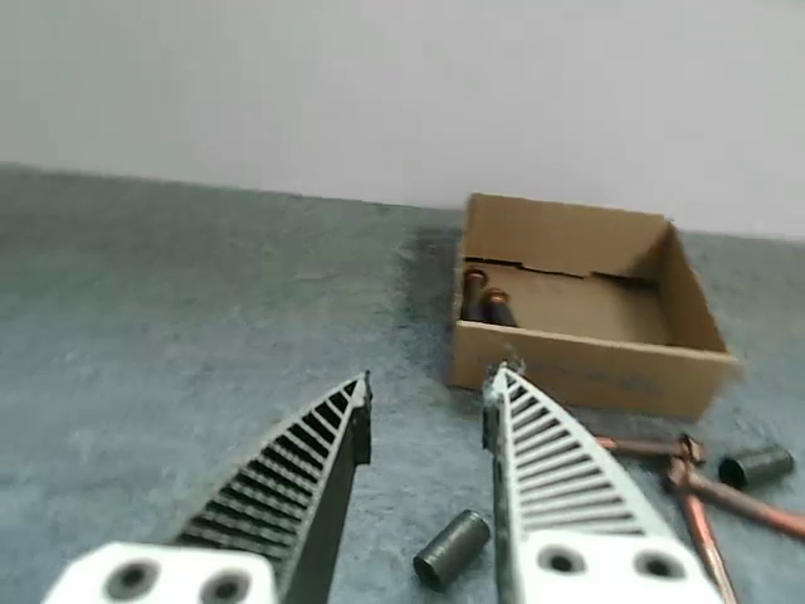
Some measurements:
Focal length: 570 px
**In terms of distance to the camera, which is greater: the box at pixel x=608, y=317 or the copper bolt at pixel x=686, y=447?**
the box

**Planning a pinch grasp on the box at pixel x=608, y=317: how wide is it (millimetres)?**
162 millimetres

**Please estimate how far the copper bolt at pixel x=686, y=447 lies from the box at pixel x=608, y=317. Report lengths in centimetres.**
12.0 centimetres

